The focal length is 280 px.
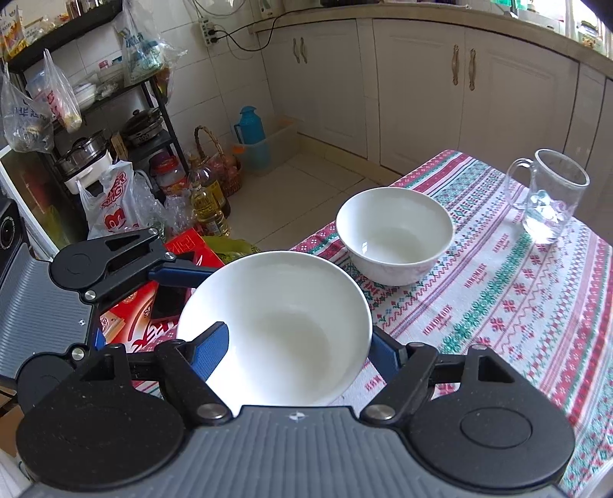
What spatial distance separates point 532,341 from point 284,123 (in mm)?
1698

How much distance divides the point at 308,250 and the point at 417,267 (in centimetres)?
13.5

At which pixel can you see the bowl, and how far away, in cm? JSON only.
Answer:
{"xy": [274, 338], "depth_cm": 16.5}

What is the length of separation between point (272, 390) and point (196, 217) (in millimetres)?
1069

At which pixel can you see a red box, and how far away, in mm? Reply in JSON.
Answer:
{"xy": [134, 318], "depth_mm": 466}

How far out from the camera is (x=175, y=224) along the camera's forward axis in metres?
1.061

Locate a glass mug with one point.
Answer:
(548, 199)

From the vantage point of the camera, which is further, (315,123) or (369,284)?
(315,123)

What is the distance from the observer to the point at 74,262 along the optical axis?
0.143 meters

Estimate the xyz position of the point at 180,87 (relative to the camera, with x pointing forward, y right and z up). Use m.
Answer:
(1.222, -0.623, 0.941)

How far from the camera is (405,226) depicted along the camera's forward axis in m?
0.286

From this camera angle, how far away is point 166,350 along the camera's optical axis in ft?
0.282

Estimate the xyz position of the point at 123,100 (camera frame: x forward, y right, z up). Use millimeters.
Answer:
(1087, -891, 835)

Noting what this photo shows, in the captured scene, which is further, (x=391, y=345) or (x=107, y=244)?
(x=107, y=244)

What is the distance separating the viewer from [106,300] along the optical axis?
5.59 inches

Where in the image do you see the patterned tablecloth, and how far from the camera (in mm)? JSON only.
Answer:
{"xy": [517, 307], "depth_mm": 219}

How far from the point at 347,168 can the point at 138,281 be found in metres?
1.413

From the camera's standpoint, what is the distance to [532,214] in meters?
0.258

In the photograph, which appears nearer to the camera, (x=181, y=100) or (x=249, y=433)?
(x=249, y=433)

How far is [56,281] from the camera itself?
12.9 cm

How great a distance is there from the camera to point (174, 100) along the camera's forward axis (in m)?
1.248
